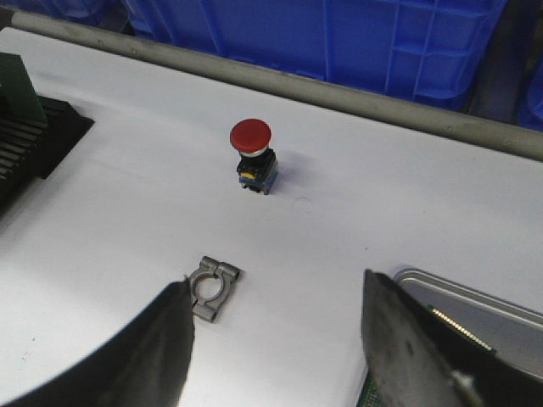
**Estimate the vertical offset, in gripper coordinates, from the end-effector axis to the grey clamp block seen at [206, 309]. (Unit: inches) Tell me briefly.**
It's 5.8 inches down.

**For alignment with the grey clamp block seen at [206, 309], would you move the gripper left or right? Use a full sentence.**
From the hand's current position, the grey clamp block seen at [206, 309] is to the left.

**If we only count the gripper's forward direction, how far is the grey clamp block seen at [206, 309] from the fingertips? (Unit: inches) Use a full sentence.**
The remaining forward travel before the fingers are even with the grey clamp block seen at [206, 309] is 8.0 inches.

